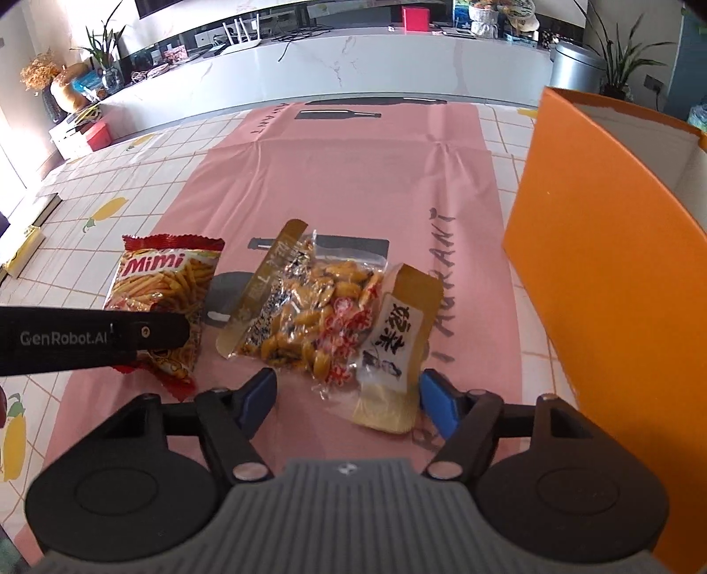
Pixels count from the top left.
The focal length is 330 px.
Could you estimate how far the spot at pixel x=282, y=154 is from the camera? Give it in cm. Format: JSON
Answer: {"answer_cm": 29.2}
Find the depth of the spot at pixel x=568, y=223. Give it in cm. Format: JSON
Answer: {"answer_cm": 13.1}
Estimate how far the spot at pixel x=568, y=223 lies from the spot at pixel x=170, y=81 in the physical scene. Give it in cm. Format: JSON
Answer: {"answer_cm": 187.8}
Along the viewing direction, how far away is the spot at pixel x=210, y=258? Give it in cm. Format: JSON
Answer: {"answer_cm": 16.6}
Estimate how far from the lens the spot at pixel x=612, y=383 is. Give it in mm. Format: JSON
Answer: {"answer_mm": 112}
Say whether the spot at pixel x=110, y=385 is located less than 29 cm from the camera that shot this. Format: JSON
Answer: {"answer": true}
